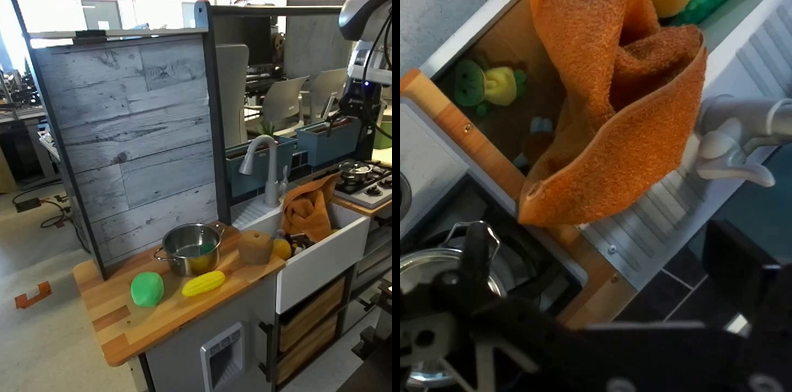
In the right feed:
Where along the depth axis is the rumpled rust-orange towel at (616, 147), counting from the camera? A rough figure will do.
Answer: Estimated at 10 inches.
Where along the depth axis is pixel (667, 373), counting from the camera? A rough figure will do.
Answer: Estimated at 3 inches.
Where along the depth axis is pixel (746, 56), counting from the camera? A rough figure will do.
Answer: Estimated at 14 inches.
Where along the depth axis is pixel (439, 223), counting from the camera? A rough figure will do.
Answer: Estimated at 12 inches.
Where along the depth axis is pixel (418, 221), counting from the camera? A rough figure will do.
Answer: Estimated at 11 inches.
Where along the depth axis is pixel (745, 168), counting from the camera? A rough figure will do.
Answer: Estimated at 11 inches.
